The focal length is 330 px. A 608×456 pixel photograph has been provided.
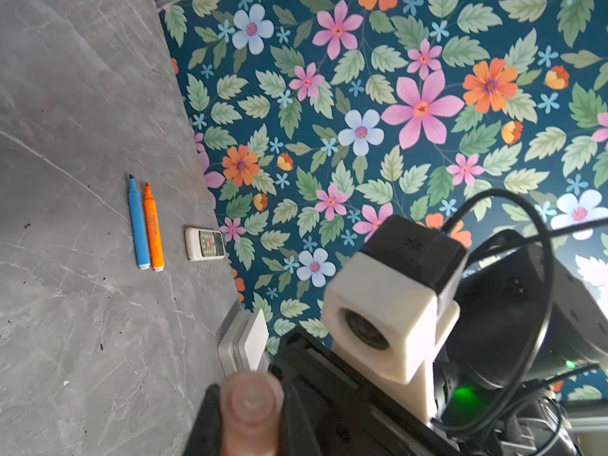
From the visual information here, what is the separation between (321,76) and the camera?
2.245 feet

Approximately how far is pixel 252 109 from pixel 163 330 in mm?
465

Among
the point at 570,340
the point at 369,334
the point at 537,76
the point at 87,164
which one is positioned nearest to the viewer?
the point at 369,334

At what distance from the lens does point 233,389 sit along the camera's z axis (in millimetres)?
80

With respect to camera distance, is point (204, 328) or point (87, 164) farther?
point (204, 328)

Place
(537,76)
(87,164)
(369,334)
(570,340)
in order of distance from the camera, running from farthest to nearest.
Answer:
(537,76)
(87,164)
(570,340)
(369,334)

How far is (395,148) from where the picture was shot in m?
0.709

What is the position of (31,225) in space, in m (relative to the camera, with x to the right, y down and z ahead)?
(-0.256, -0.002, 0.279)

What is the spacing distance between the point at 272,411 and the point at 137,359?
38.4cm

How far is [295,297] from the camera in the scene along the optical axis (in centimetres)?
81.9

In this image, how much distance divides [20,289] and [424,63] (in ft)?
2.323

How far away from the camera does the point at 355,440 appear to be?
0.149 metres

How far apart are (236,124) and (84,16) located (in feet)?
1.157

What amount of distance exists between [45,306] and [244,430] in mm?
307

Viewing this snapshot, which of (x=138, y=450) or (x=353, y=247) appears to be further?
(x=353, y=247)

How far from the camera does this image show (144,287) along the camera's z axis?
16.86 inches

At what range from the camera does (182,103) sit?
0.644m

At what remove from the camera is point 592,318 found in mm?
216

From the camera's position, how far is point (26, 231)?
0.273 meters

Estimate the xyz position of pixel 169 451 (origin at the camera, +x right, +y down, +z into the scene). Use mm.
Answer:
(-175, 269, 420)

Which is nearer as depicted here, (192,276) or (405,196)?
(192,276)

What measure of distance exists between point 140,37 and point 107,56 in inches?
5.11

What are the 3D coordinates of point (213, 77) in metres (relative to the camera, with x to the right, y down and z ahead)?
(-0.200, -0.309, 0.697)
